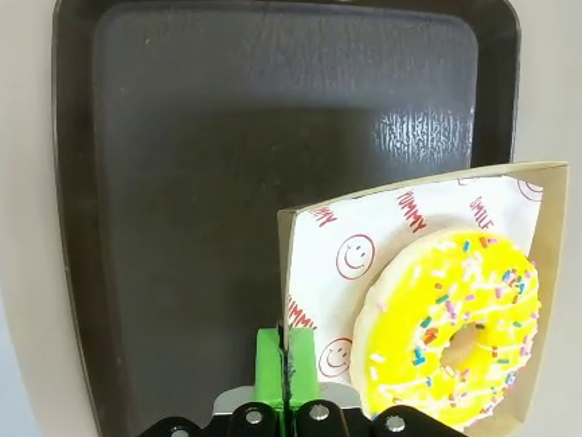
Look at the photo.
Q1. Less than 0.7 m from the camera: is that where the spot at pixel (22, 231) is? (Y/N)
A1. Y

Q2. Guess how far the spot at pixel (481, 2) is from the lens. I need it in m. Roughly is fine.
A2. 0.28 m

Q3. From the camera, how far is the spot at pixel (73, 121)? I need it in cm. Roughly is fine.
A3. 28 cm

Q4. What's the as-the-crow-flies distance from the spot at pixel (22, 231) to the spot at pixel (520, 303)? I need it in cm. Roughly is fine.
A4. 31 cm

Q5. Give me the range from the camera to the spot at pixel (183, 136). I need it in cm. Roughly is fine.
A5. 30 cm

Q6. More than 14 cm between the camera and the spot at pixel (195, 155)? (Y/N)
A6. Y

